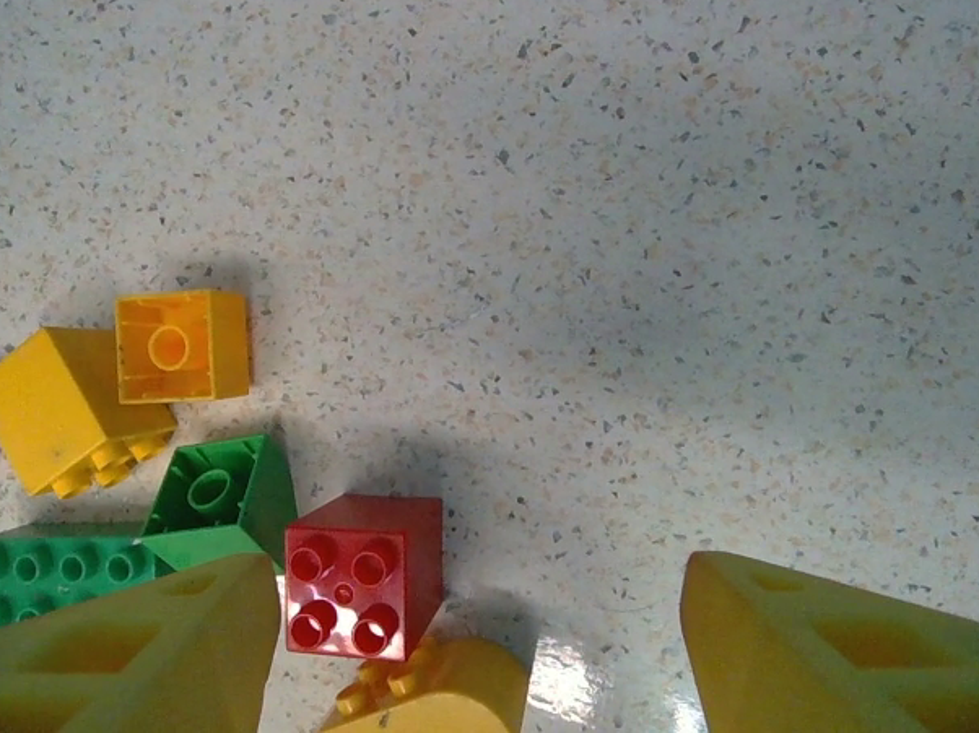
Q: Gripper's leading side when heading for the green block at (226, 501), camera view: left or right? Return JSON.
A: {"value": "left"}
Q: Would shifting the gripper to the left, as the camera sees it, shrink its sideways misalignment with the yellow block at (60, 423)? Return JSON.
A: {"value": "yes"}
